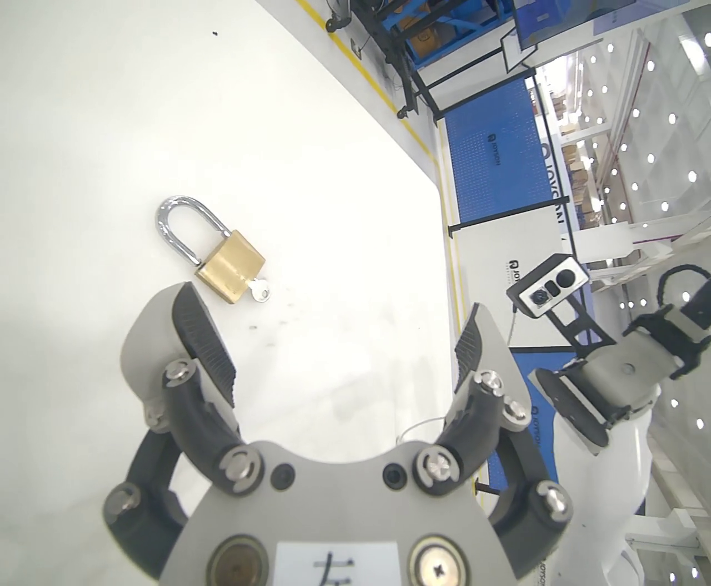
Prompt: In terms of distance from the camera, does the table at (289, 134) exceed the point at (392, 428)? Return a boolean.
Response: false

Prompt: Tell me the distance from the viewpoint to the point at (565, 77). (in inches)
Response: approximately 125.6 inches

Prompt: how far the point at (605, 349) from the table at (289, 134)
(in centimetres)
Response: approximately 34.6 centimetres

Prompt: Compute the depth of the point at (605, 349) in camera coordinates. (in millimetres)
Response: approximately 206 millimetres

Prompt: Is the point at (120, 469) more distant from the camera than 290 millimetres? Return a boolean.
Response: false

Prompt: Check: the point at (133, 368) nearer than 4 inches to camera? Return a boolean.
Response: true

